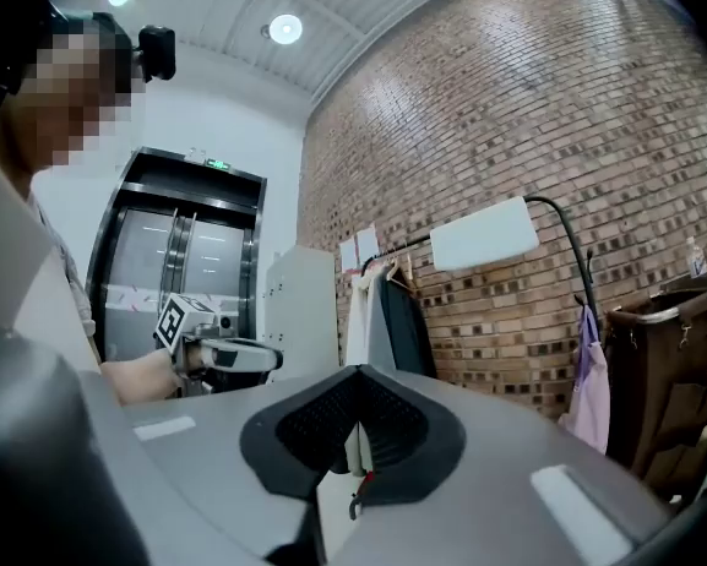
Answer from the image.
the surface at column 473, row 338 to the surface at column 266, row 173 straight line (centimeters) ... 331.1
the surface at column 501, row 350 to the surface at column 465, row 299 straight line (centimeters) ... 31.2
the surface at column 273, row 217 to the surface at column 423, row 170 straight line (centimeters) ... 217.3
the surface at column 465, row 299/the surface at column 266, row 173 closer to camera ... surface at column 465, row 299
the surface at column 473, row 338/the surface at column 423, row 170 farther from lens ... surface at column 423, row 170
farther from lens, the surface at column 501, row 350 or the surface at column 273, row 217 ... surface at column 273, row 217
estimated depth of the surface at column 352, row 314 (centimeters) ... 84.4
